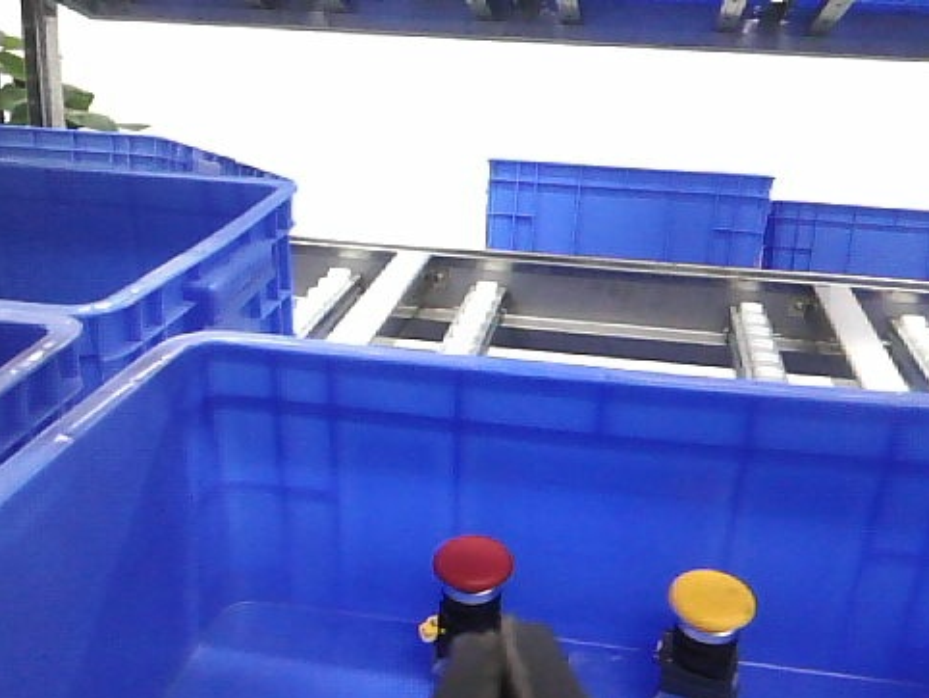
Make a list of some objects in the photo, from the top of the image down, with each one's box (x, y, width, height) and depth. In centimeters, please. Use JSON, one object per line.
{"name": "blue plastic bin", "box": [486, 160, 287, 106], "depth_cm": 122.7}
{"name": "red push button", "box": [432, 534, 83, 60], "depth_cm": 43.5}

